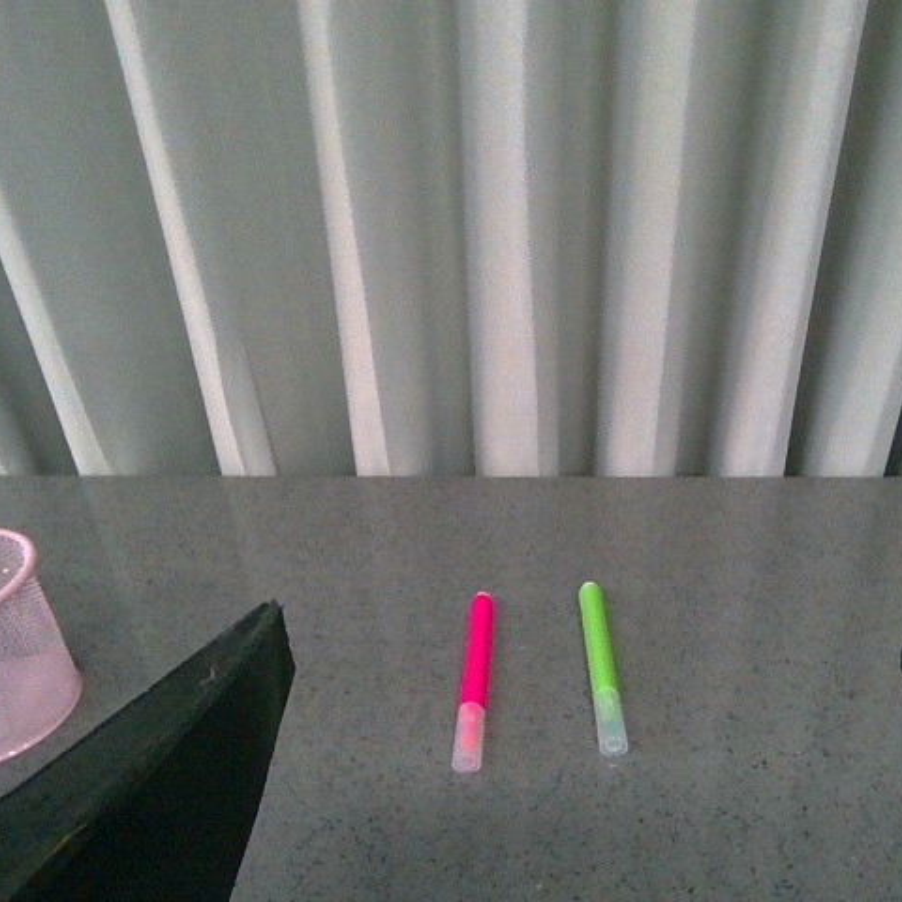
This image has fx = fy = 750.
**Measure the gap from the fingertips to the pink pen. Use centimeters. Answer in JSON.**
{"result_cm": 35.4}

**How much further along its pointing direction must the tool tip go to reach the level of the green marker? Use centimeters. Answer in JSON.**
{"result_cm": 21.7}

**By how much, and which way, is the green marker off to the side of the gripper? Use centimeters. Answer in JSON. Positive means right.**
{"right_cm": 3.8}

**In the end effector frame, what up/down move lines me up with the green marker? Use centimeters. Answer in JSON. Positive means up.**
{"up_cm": -25.8}

